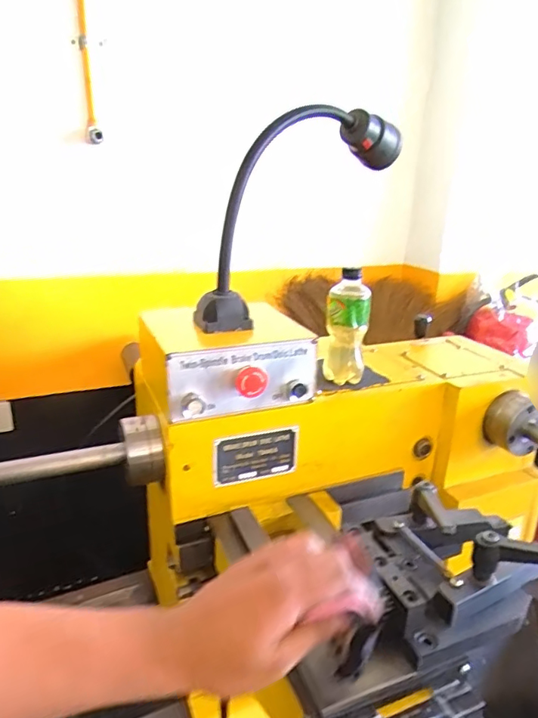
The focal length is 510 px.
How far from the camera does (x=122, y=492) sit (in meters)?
1.279

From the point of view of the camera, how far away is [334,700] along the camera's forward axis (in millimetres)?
405

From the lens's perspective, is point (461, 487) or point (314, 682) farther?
point (461, 487)

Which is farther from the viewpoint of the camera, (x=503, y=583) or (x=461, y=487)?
(x=461, y=487)

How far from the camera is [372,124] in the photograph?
74.9cm

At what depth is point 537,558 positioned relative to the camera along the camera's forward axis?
17.17 inches

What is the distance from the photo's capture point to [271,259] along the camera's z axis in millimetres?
1157

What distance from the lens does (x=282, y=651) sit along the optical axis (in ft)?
1.090

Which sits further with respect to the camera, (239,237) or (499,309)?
(499,309)

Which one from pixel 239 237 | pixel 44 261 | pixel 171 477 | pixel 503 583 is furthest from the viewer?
pixel 44 261

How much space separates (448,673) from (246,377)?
346 millimetres

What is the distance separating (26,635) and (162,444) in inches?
12.72

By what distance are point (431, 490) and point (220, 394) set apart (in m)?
0.263

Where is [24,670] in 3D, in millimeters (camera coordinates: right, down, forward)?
(-152, 194, 321)

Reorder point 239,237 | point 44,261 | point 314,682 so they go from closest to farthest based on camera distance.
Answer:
point 314,682 → point 239,237 → point 44,261

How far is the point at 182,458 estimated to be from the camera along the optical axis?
63.4 cm

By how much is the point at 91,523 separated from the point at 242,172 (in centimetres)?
99.1

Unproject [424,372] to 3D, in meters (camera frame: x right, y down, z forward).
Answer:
(0.238, 0.020, 0.789)

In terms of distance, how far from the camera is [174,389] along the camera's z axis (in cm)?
60.1

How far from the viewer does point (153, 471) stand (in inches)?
26.17

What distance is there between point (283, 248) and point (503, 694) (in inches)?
35.63

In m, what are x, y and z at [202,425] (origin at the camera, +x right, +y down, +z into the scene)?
(-0.081, 0.081, 0.631)

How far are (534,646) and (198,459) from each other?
644mm
